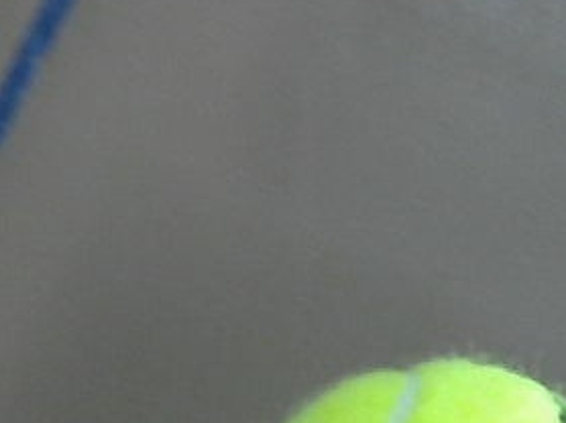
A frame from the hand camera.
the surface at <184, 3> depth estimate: 0.322 m
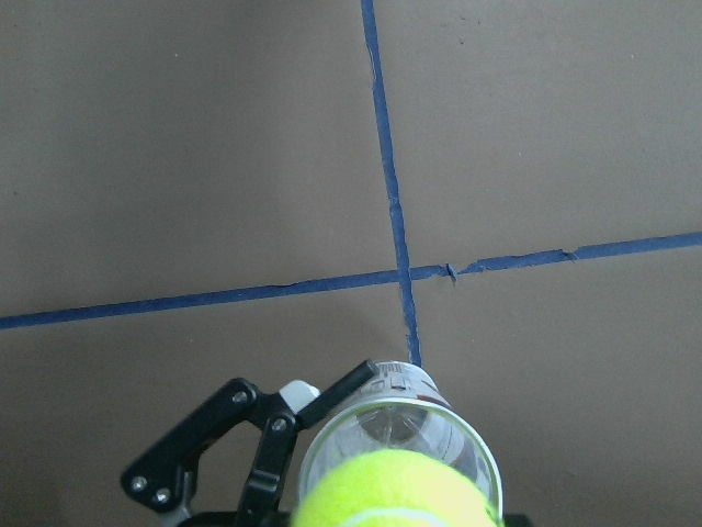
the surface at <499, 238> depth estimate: 0.402 m
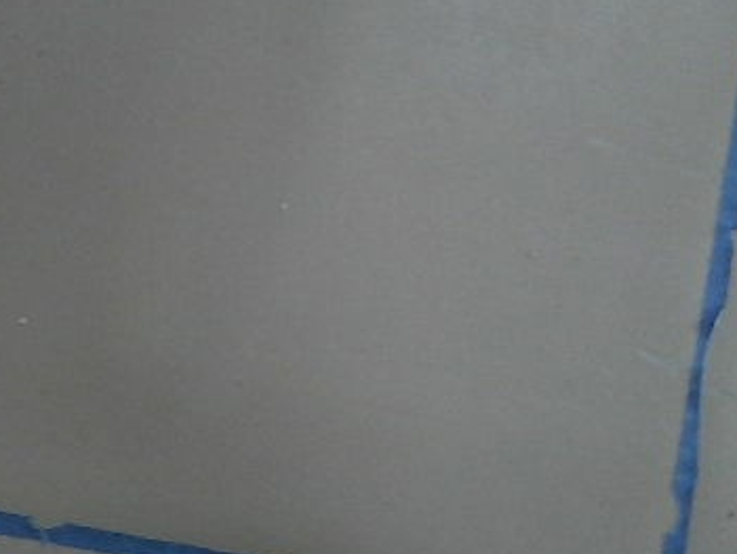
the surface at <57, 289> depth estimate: 0.408 m
